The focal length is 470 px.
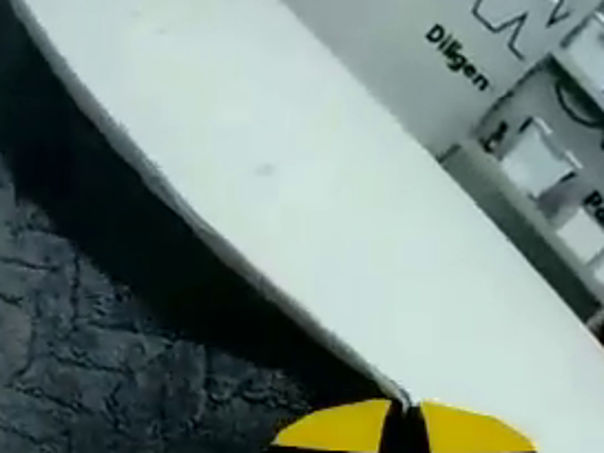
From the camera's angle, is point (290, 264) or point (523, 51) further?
point (523, 51)

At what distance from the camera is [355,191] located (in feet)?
1.682

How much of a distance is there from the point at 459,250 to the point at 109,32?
1.655ft

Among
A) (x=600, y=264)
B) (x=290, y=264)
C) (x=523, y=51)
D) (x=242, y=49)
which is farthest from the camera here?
(x=523, y=51)

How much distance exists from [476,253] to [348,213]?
29.5 centimetres

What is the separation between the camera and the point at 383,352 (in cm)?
33.7

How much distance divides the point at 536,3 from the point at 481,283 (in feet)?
7.118

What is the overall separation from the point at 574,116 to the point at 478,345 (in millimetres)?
2170

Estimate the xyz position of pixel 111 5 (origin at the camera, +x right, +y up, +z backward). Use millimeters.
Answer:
(-206, 218, -417)

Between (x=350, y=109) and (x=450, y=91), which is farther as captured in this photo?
(x=450, y=91)

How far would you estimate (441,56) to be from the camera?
7.698 feet

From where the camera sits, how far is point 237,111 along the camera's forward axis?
45.4cm

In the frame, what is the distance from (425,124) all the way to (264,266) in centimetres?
233.8

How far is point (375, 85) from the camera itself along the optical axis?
2533mm

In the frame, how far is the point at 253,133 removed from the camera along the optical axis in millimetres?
444

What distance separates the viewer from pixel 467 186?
231.6cm

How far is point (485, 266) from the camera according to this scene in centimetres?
64.8

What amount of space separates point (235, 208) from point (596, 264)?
1950 mm

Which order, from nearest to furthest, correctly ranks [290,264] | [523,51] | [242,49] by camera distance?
[290,264] → [242,49] → [523,51]

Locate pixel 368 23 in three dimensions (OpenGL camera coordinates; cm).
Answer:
(34.3, 113.8, -243.6)

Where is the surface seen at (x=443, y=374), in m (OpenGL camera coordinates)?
(0.113, -0.126, -0.365)

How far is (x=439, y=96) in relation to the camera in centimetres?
240.4

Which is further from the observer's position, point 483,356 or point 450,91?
point 450,91
